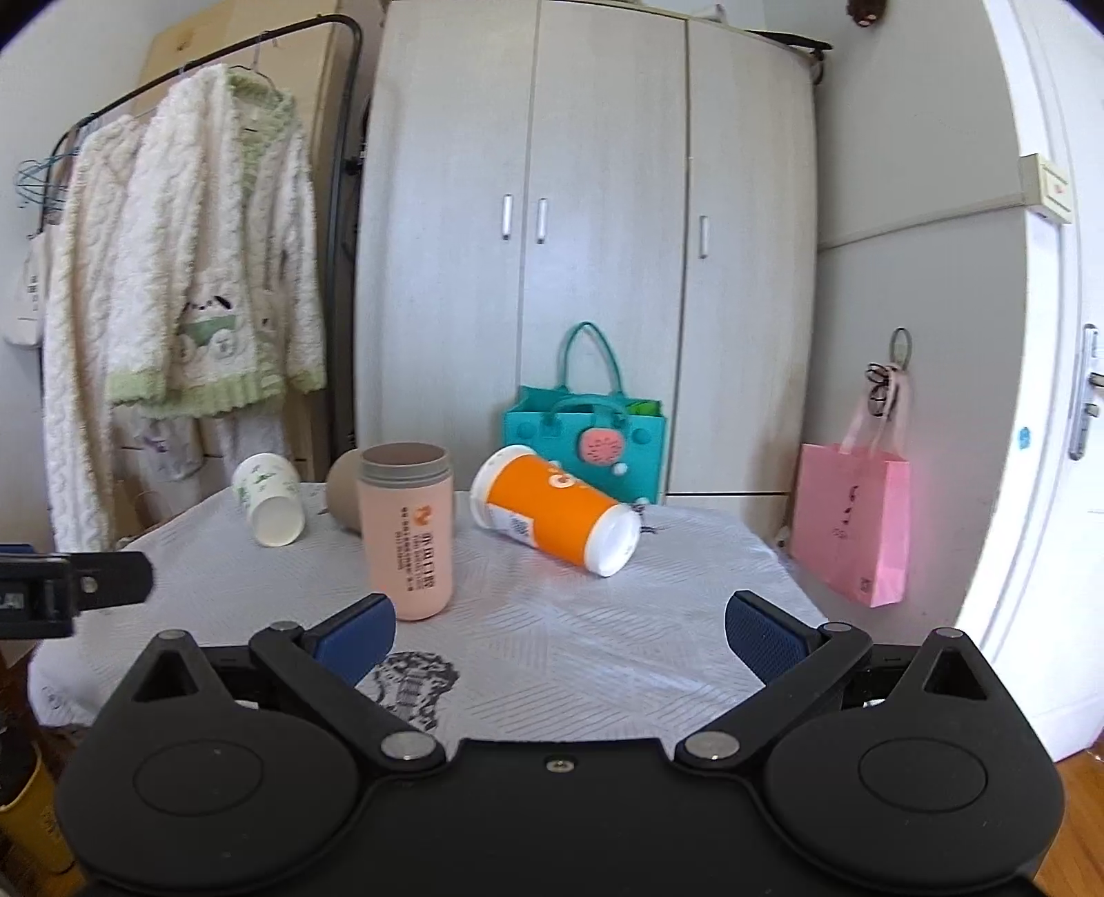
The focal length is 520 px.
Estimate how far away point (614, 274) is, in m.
1.028
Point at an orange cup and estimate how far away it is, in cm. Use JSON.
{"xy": [555, 510], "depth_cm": 42.3}
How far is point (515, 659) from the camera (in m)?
0.309
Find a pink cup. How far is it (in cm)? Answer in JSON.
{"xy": [408, 531], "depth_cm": 30.8}
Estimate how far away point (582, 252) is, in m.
1.008
